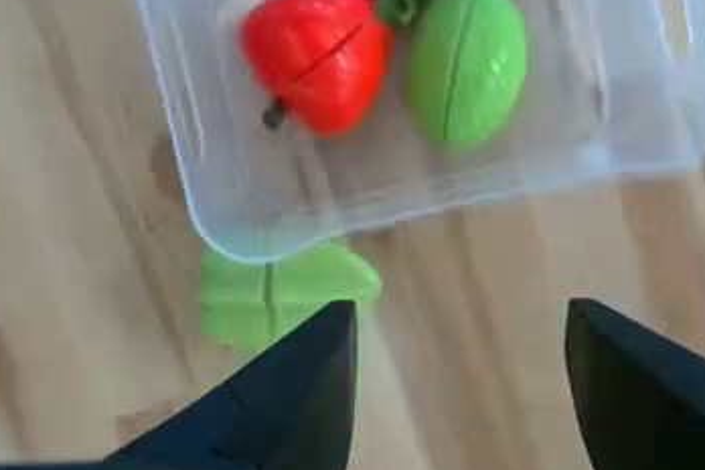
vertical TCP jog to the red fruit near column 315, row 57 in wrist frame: Up 2.4 cm
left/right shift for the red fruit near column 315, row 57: Left 4.5 cm
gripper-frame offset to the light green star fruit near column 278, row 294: Left 6.4 cm / down 7.3 cm / forward 15.5 cm
